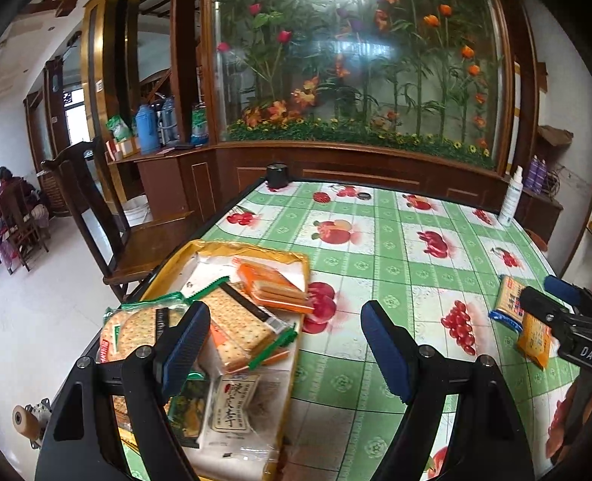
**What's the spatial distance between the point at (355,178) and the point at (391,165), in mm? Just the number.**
216

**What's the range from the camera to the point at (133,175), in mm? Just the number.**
1617

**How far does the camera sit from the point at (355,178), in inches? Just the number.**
48.6

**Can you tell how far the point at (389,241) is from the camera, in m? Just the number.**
0.407

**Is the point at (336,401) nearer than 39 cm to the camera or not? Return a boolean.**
true

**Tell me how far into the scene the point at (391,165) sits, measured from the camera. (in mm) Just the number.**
1144

